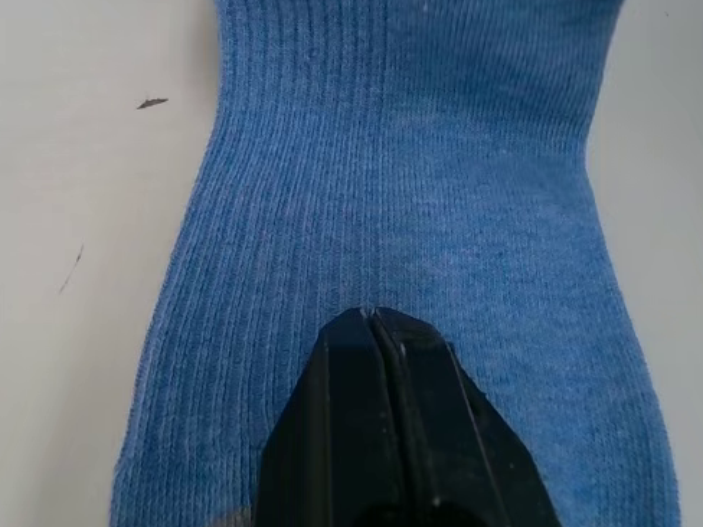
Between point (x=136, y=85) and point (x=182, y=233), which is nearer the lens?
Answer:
Point (x=182, y=233)
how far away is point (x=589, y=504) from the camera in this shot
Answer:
About 8.7 cm
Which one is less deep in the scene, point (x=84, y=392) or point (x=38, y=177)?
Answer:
Point (x=84, y=392)
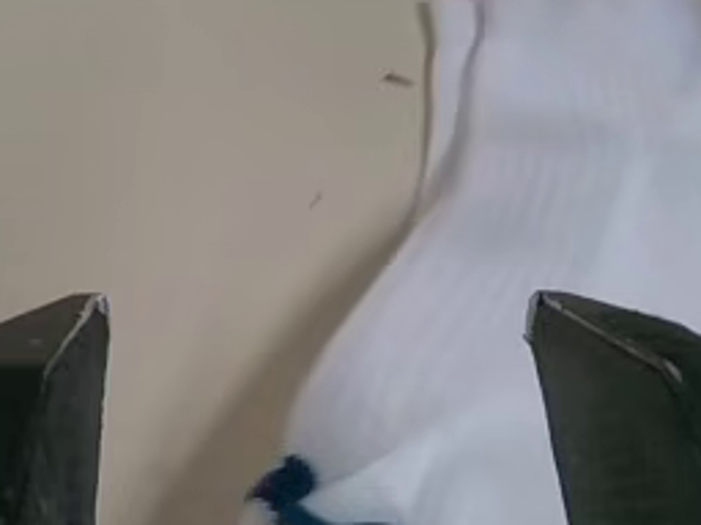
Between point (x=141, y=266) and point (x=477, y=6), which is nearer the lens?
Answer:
Point (x=141, y=266)
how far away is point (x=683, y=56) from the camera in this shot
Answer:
About 30.3 cm
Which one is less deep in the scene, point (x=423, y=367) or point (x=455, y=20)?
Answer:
Point (x=423, y=367)
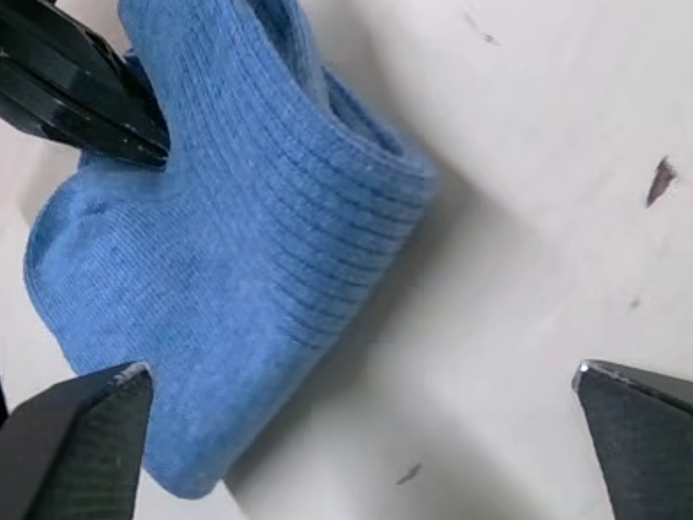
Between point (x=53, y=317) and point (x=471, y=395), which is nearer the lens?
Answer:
Point (x=471, y=395)
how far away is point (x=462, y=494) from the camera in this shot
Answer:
About 11.3 cm
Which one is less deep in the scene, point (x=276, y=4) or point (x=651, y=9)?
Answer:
Point (x=651, y=9)
